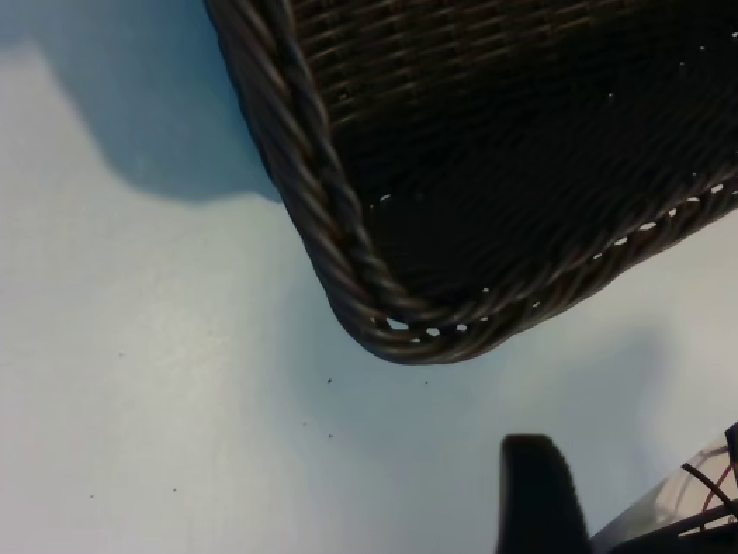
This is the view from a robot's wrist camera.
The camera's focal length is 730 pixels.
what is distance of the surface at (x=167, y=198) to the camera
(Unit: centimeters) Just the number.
22.6

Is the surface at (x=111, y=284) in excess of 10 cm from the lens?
Yes.

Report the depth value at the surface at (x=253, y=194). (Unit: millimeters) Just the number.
240

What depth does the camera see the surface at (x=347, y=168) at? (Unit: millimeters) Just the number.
240

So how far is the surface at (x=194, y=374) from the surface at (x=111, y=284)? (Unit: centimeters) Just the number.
4.2

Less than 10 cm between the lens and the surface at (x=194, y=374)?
No.

